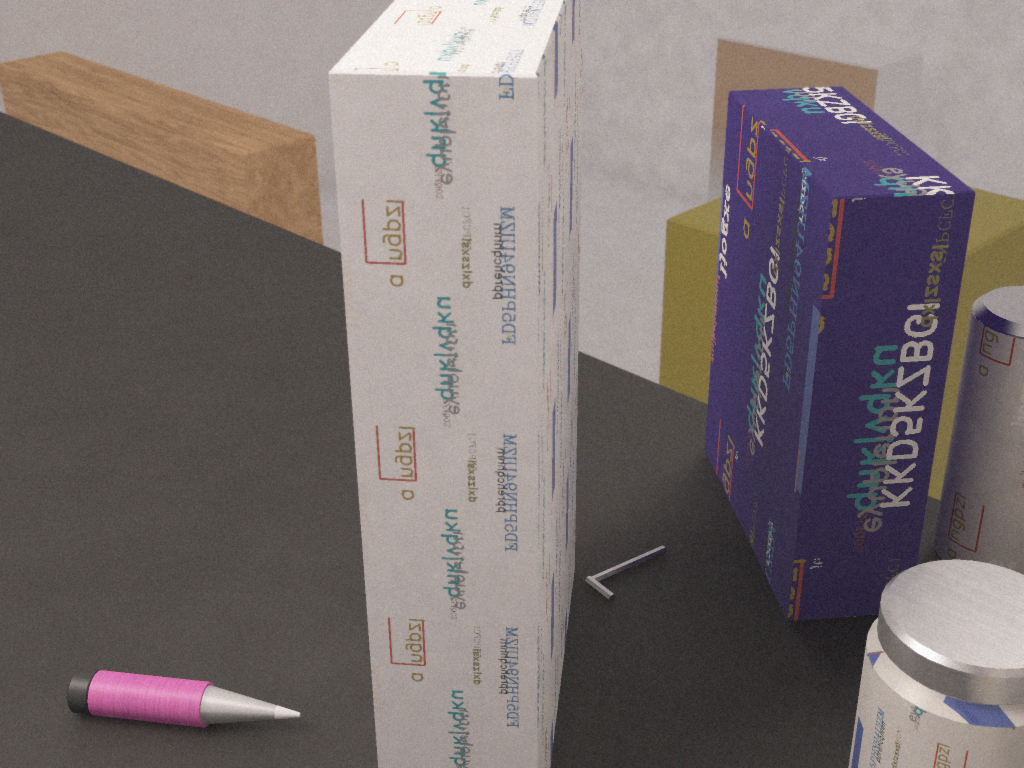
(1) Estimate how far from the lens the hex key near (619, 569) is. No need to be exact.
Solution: 64cm, roughly.
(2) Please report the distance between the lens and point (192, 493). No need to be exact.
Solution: The camera is 71cm from point (192, 493).
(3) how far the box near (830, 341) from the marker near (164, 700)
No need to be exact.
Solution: I get 31cm.
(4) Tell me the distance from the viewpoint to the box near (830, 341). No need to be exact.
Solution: Roughly 54cm.
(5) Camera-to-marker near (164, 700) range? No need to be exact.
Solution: 54cm or so.
